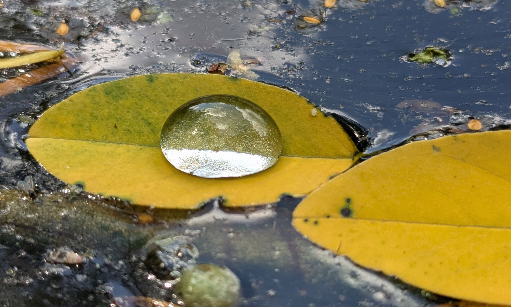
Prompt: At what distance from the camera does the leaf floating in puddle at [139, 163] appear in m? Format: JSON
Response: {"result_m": 0.036}

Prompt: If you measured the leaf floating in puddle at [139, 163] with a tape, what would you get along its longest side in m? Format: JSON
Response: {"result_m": 0.024}

